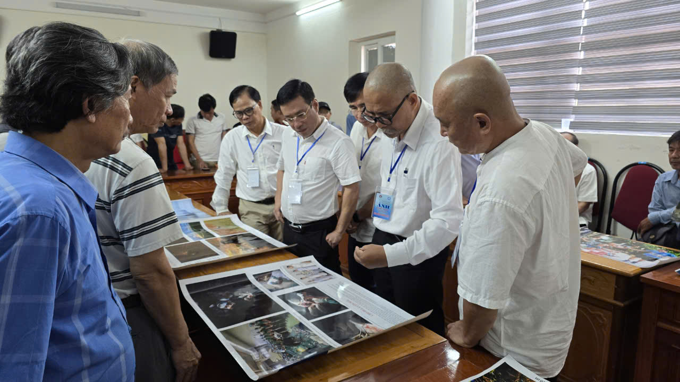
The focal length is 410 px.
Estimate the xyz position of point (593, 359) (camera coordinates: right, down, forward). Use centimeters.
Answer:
(133, 89, 215)

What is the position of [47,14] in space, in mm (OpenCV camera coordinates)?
(-4977, -3006, 6957)

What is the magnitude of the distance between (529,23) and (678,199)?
2.11m

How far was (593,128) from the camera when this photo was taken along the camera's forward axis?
3.61 metres

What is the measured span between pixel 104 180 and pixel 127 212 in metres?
0.10

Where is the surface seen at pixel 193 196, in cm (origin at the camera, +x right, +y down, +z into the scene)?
(-183, 6, 510)

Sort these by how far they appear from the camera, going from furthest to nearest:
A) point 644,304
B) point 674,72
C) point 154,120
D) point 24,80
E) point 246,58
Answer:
point 246,58 > point 674,72 > point 644,304 > point 154,120 > point 24,80

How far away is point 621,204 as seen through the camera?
3.37 metres

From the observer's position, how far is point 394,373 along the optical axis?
1008 mm

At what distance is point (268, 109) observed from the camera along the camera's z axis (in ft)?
30.0

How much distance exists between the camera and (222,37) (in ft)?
27.4

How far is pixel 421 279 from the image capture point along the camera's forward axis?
180 centimetres

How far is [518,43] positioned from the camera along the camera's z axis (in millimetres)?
4129

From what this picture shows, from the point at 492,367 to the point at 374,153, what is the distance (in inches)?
69.8

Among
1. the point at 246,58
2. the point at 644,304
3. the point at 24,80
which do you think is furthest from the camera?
the point at 246,58

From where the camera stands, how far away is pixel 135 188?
107cm

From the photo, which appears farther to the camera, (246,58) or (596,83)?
(246,58)

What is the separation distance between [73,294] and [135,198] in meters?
0.46

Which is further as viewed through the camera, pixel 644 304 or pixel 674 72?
pixel 674 72

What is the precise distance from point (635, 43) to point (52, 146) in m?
3.99

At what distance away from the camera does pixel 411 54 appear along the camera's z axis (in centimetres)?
538

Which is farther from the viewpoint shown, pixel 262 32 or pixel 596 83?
pixel 262 32

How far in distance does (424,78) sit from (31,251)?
5192 millimetres
